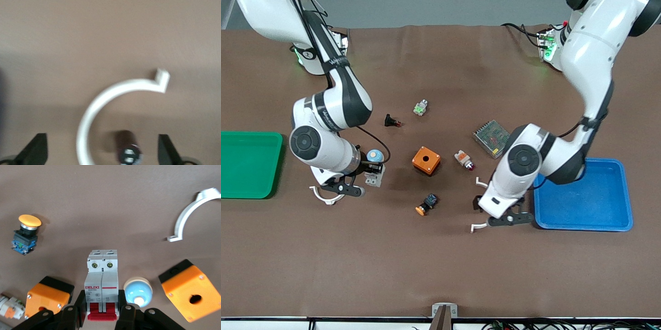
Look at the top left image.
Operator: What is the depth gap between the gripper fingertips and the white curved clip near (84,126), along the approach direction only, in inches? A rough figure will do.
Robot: Ignoring sideways offset, the white curved clip near (84,126) is ahead of the fingertips along the tool axis by 3 inches.
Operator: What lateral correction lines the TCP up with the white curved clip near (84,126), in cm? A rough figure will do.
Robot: The lateral move that lines the hand up with the white curved clip near (84,126) is 3 centimeters left.
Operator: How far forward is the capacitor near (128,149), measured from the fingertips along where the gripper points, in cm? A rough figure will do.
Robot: For the fingertips to be even with the capacitor near (128,149), the arm must advance 4 centimeters.
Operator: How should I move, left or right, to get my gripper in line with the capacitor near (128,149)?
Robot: Relative to the end effector, the capacitor near (128,149) falls on the right.
